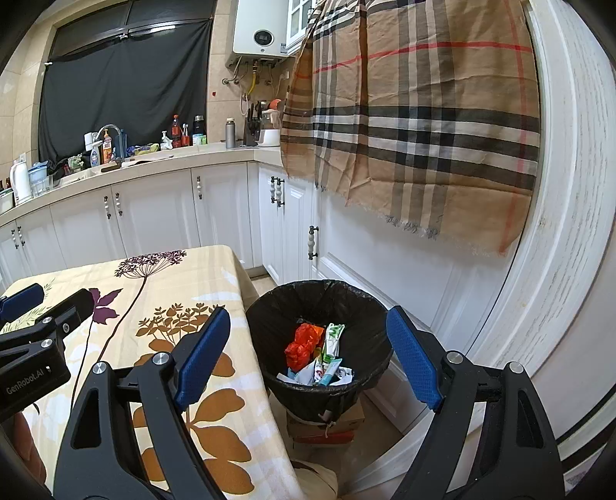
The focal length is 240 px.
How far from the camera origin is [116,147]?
109.8 centimetres

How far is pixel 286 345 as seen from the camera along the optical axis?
17.68 inches

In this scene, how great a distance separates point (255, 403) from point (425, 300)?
374 millimetres

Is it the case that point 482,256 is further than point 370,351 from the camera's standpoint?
No

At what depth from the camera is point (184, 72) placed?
1.174 m

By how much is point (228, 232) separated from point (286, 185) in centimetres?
52.5

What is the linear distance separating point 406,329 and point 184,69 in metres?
1.943

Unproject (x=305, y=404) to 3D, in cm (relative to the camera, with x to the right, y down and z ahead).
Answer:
(-0.6, 24.2, 31.1)

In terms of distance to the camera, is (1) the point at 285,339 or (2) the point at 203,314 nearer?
(2) the point at 203,314

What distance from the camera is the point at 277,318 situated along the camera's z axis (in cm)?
46.8

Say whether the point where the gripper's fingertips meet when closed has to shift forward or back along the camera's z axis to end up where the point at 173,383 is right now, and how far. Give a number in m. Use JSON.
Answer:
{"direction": "back", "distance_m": 0.068}

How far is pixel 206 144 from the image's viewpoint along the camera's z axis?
1.460 metres

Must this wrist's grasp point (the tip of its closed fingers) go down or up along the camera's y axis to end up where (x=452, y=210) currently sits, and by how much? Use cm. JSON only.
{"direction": "up", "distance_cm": 9.2}

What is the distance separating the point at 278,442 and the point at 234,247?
123.7 cm

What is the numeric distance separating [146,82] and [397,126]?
178.6cm

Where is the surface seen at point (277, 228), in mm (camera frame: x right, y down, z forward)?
(-145, -90, 1078)

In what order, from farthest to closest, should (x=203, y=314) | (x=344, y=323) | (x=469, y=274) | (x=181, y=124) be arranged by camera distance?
(x=181, y=124)
(x=344, y=323)
(x=469, y=274)
(x=203, y=314)

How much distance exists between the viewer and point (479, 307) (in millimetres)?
318

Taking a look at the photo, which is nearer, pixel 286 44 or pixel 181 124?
pixel 286 44

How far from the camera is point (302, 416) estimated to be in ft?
1.186

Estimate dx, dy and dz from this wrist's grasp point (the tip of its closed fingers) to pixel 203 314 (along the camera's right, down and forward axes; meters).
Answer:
(-0.148, 0.056, 0.168)

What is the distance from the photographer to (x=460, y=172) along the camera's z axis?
276 mm

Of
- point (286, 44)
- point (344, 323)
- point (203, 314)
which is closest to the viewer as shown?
point (203, 314)

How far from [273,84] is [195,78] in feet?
1.937

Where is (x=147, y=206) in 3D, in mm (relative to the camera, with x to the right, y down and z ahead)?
(-805, -205, 967)

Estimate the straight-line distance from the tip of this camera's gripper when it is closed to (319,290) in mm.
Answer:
388

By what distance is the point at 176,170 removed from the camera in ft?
3.198
